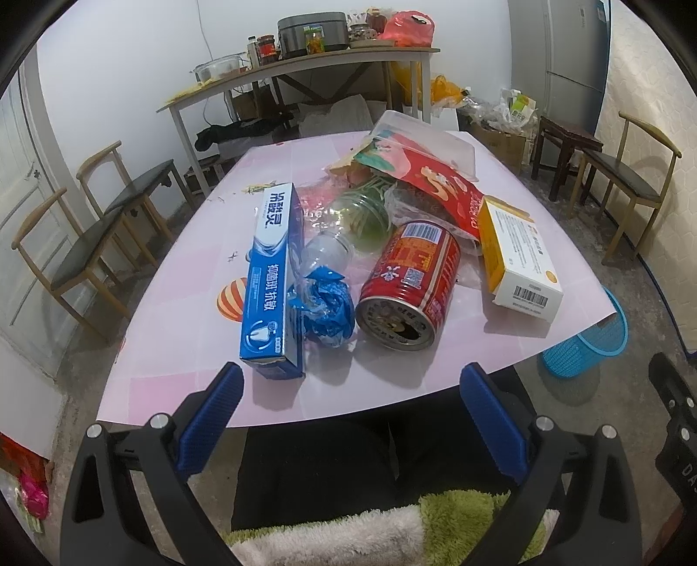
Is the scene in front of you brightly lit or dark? Brightly lit
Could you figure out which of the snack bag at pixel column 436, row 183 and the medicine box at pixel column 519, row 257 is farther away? snack bag
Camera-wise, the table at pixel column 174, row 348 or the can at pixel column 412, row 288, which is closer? can
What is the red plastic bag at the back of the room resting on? A tall table or counter
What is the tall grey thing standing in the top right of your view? It looks like a grey refrigerator.
